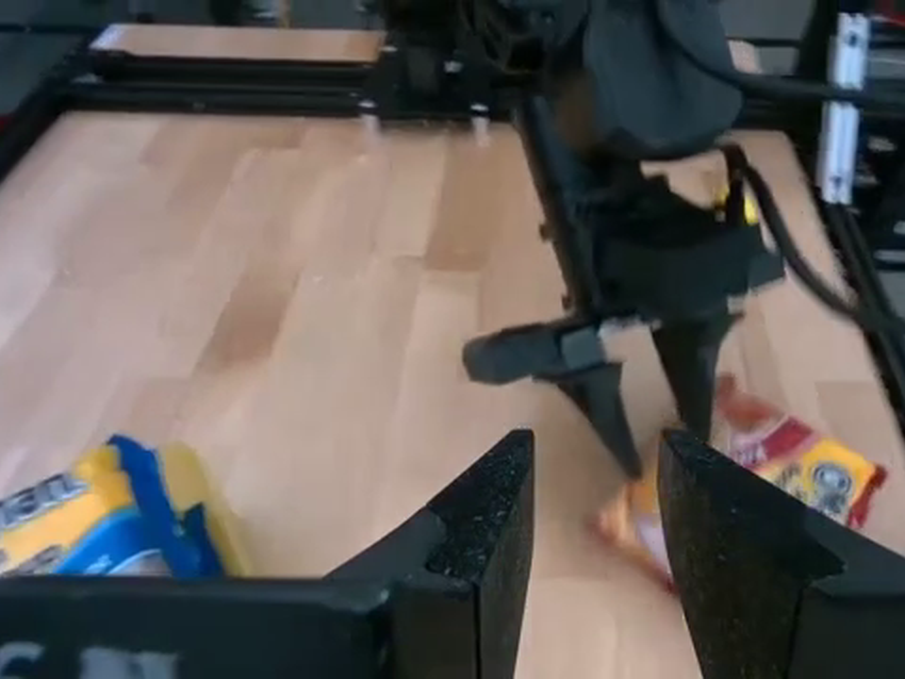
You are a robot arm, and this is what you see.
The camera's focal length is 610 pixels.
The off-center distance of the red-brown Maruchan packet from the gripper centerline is 12 cm right.
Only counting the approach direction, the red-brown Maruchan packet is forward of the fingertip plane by 21 cm.
